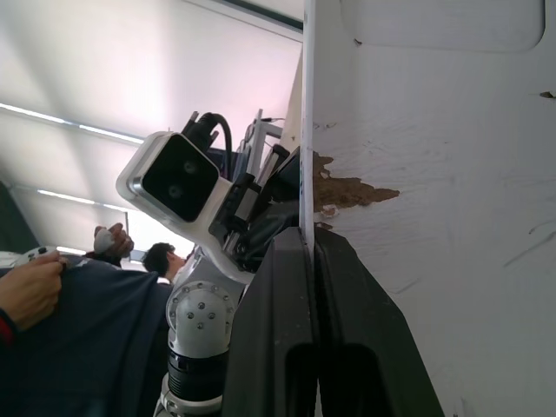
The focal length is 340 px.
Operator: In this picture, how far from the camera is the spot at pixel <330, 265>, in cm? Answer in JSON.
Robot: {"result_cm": 7.3}
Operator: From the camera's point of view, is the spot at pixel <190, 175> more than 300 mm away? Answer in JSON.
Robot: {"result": false}
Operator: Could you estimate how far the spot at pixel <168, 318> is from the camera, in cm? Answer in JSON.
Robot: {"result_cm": 26.9}
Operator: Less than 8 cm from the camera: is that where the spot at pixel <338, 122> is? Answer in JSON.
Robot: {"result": false}
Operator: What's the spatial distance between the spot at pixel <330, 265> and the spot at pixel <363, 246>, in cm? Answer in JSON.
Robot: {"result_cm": 4.2}
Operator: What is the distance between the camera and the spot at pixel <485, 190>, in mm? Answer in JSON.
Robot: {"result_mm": 123}
